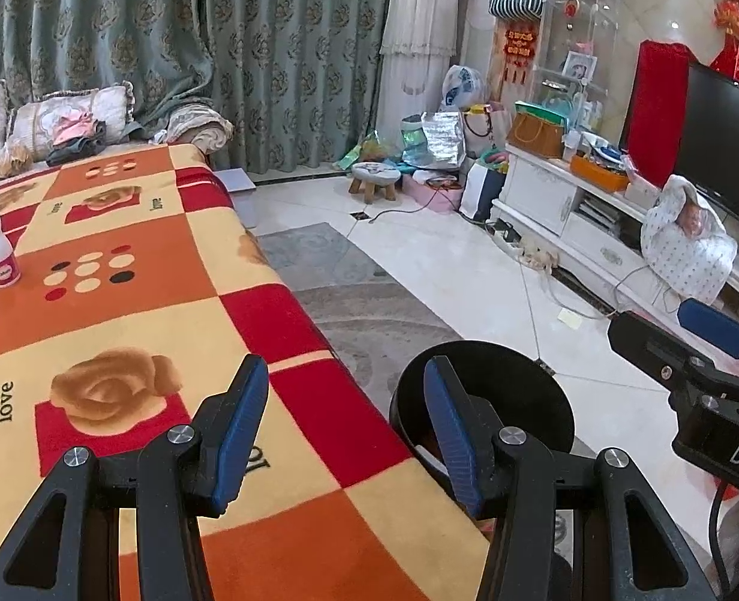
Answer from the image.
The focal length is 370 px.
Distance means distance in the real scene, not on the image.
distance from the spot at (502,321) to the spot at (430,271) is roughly 0.36 meters
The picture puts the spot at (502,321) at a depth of 1.25 meters.
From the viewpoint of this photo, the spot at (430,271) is 1.46 meters away.
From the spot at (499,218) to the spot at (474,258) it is 0.38 meters.
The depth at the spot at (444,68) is 2.01 meters.
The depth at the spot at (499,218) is 1.80 meters.
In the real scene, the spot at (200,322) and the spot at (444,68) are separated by 2.33 meters, point to point.
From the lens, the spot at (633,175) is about 1.17 meters away.
